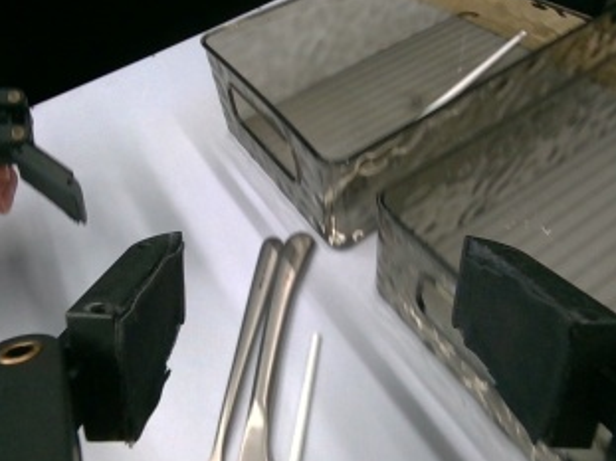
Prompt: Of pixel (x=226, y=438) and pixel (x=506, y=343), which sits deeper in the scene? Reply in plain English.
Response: The more distant is pixel (x=226, y=438).

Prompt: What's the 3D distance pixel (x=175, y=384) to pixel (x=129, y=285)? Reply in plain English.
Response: approx 0.170 metres

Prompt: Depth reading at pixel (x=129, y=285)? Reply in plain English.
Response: Close to 0.072 metres.

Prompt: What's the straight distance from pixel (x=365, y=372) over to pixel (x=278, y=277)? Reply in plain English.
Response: They're about 0.072 metres apart.

